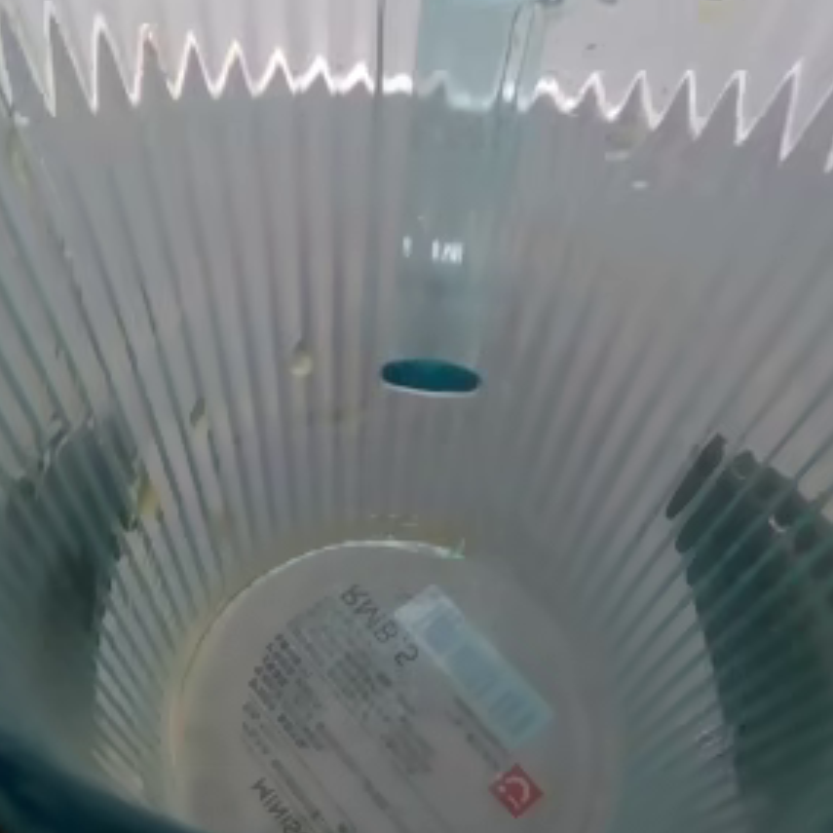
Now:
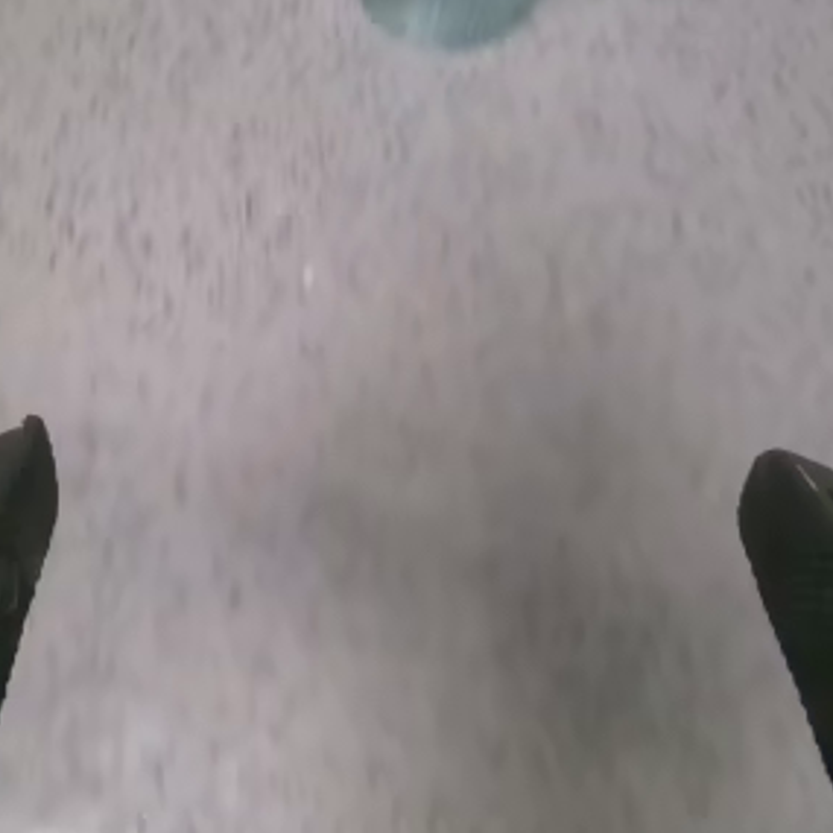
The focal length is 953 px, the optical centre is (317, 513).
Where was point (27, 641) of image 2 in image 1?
out of view
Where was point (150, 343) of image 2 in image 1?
out of view
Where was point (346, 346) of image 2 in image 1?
out of view
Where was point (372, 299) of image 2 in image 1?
out of view
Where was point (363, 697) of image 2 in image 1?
out of view
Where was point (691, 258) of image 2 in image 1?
out of view
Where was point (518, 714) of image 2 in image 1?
out of view
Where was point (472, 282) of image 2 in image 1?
out of view
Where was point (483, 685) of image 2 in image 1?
out of view
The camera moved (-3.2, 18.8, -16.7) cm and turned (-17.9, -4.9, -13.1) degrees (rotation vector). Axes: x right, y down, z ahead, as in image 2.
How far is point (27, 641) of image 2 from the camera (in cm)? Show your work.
Same point in image 1: out of view, so can't triangulate
Estimated depth: about 30.6 cm
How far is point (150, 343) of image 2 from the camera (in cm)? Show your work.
Same point in image 1: out of view, so can't triangulate
Estimated depth: about 32.6 cm
